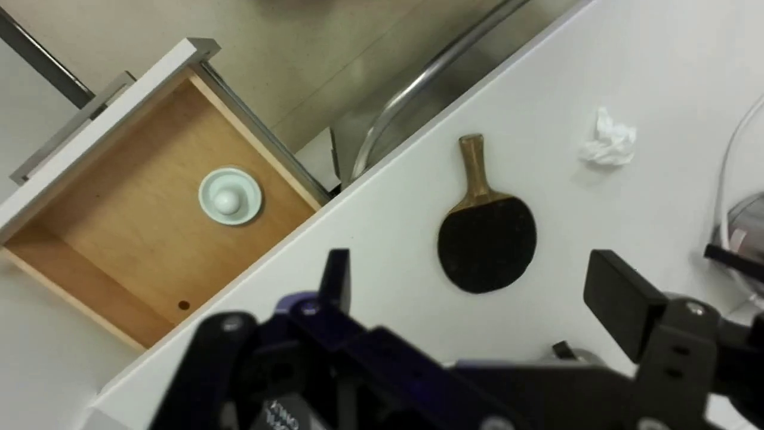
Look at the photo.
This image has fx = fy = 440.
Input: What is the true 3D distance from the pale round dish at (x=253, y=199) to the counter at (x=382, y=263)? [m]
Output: 0.256
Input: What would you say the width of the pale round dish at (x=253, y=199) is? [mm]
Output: 103
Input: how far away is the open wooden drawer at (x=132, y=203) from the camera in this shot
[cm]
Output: 71.8
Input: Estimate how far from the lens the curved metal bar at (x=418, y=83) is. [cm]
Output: 68.5
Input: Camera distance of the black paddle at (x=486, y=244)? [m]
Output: 0.652
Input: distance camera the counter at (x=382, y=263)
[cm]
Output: 66.5
